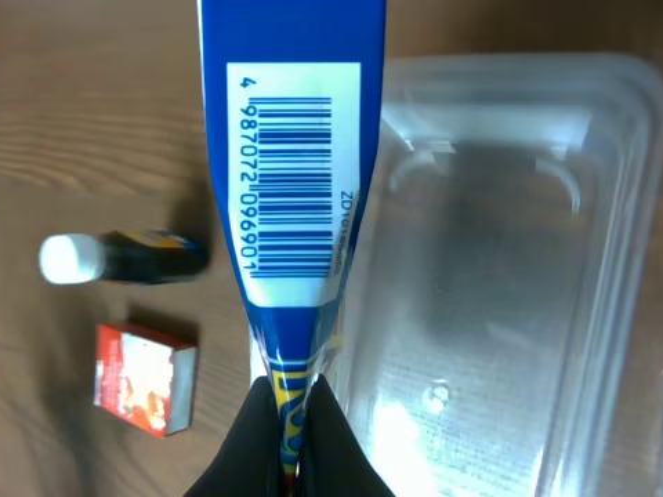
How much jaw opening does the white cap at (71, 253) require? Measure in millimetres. Just about 39 millimetres.
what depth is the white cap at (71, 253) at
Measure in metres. Its depth is about 0.262 metres.
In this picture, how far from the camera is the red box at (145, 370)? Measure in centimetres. 34.6 centimetres from the camera.
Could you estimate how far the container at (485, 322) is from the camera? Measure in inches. I'd estimate 9.8 inches.
